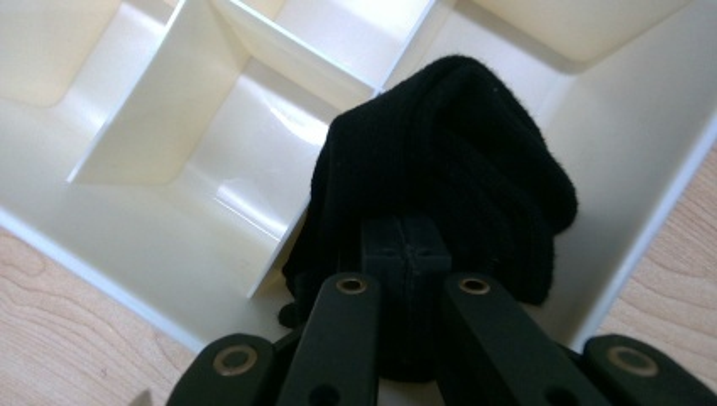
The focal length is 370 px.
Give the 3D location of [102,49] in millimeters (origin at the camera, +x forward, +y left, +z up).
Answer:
(144, 101, 61)

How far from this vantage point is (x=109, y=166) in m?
0.105

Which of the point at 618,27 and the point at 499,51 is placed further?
the point at 499,51

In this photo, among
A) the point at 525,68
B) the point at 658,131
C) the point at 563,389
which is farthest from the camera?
the point at 525,68

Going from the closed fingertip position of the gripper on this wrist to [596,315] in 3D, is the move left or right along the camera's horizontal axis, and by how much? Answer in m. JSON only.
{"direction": "right", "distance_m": 0.028}

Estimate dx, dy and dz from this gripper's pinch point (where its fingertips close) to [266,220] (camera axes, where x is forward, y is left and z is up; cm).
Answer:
(2.9, 4.4, 0.0)

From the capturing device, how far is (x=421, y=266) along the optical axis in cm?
7.0

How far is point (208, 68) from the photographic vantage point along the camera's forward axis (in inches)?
4.76

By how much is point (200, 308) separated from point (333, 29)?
0.112 meters

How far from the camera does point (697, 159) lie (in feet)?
0.207

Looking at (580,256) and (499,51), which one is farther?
(499,51)

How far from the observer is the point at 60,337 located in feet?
0.484

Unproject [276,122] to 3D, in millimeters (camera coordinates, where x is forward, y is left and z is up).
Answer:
(142, 31, 31)

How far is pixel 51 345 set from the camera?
5.81 inches

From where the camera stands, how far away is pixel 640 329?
0.459 ft

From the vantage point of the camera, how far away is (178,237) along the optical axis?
0.350 feet

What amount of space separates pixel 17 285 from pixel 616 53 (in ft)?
0.785

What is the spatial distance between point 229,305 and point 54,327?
0.399 feet

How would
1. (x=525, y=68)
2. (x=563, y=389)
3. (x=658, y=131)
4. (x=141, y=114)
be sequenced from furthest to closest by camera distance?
(x=525, y=68), (x=141, y=114), (x=658, y=131), (x=563, y=389)

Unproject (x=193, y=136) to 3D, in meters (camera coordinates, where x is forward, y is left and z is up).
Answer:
(0.137, 0.061, 0.025)

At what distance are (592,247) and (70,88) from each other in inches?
7.26

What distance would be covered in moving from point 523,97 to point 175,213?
133 mm

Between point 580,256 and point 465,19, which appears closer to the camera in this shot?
point 580,256

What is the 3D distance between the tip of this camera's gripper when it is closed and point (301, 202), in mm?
42

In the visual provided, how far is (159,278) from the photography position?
0.260 ft

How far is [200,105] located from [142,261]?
6.7 cm

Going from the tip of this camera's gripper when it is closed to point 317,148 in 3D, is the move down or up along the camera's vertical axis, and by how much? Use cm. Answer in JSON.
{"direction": "up", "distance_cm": 2.8}
